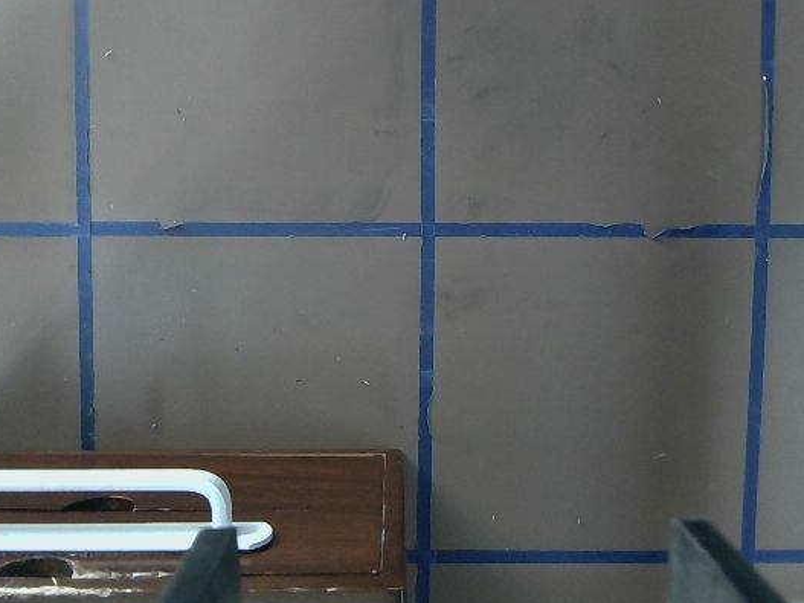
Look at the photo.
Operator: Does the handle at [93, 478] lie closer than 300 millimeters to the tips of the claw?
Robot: Yes
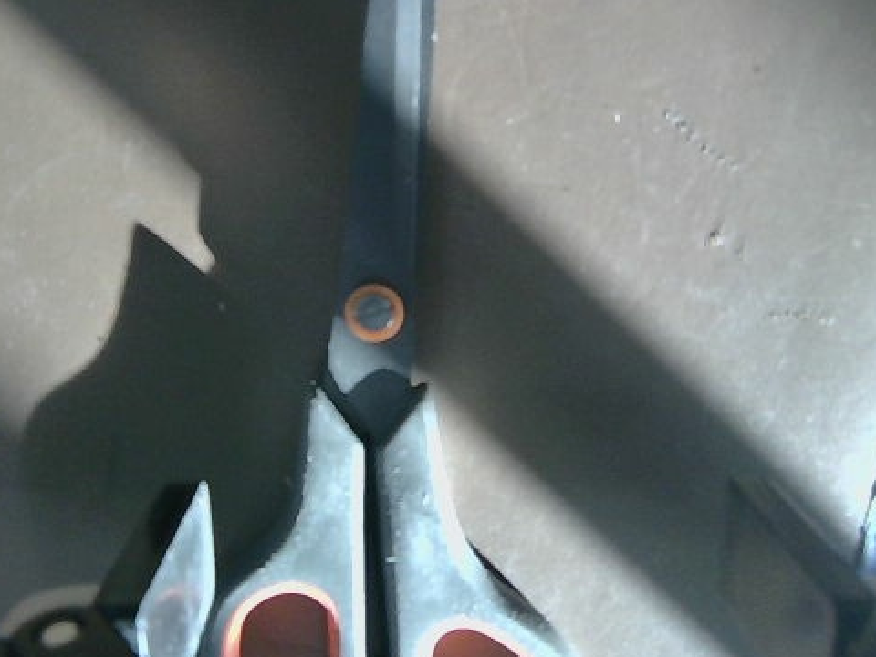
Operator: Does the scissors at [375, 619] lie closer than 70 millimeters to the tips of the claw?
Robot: Yes
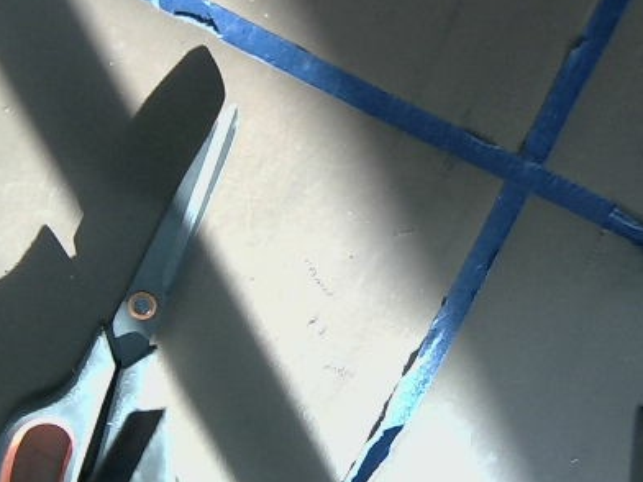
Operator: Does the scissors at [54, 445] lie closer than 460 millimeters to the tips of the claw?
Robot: Yes
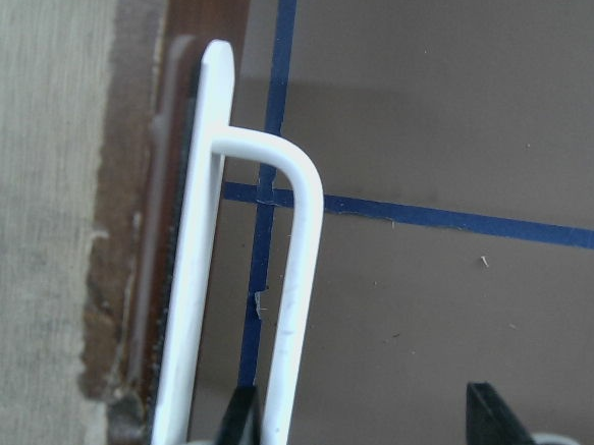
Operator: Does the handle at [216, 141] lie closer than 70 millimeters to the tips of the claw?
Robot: No
